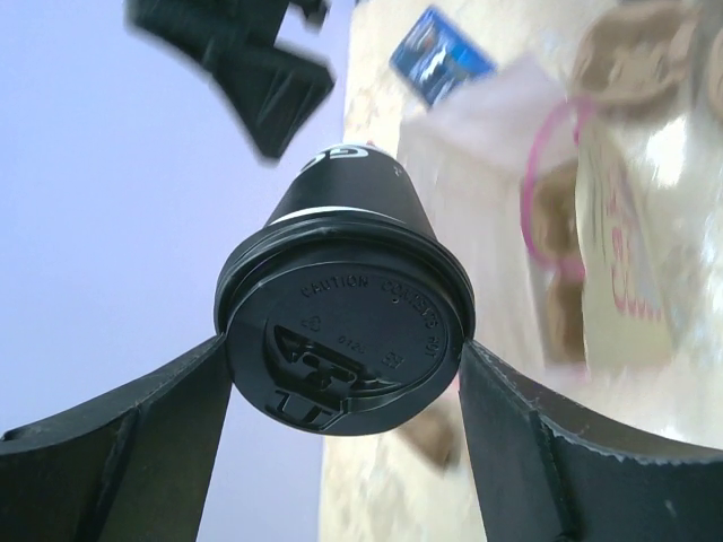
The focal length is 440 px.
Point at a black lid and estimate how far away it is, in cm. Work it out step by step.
Location: (345, 309)
Edge pixels: (216, 322), (473, 322)
Size in pixels = 473 - 216 = 257 px
True size ≈ 7.9 cm
Depth = focal length * true size / size in pixels = 440 * 7.9 / 257 = 13.5 cm
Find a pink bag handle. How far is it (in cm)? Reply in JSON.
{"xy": [571, 268], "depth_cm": 47.4}
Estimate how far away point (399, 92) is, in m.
0.710
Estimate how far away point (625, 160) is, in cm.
47.9
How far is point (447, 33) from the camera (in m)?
0.653
